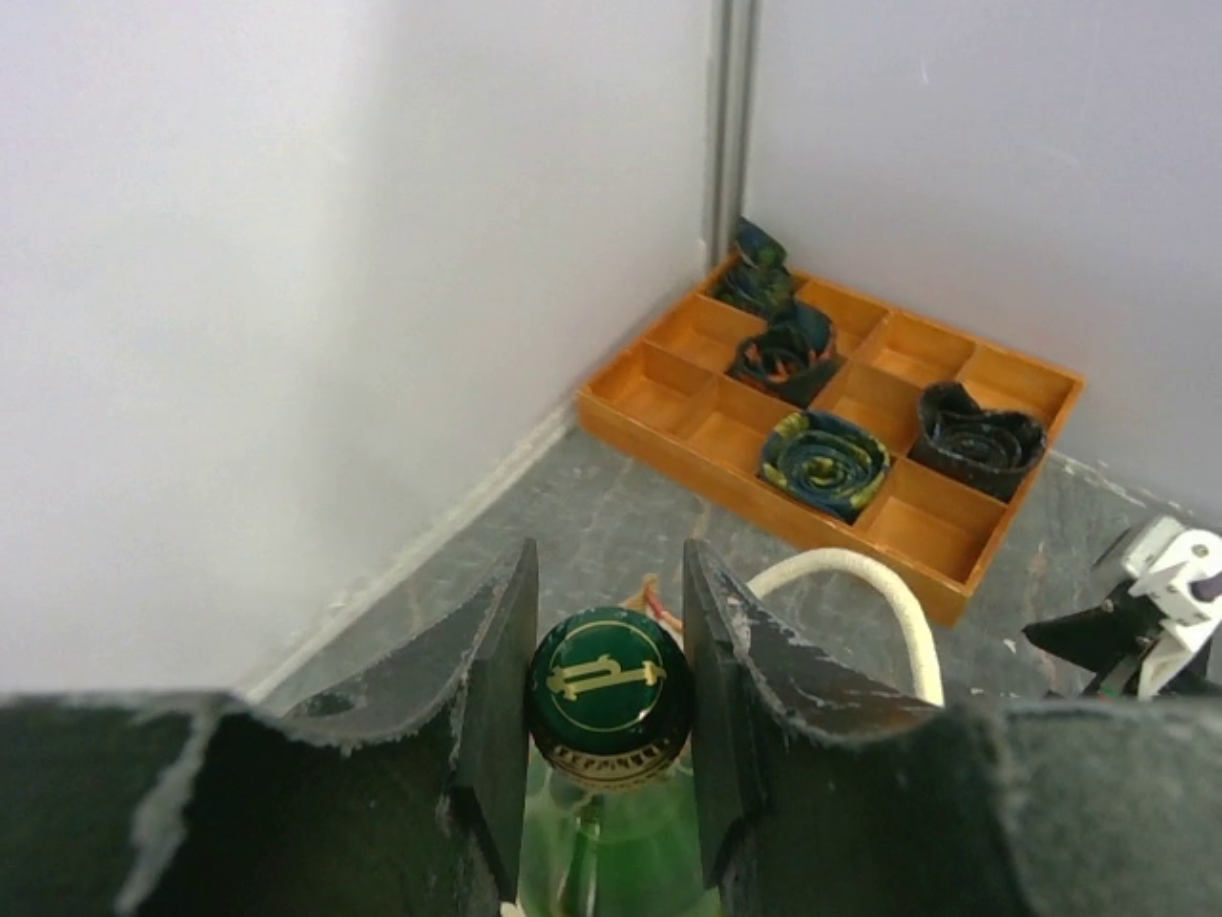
| sensor-to-green-and-gold cap distance | 11.5 cm |
| length of the green-and-gold cap | 2.7 cm |
| direct distance the green bottle at (604, 725)–the green-and-gold cap at (608, 686) | 0.6 cm |
| the green-and-gold cap width across | 1.7 cm |
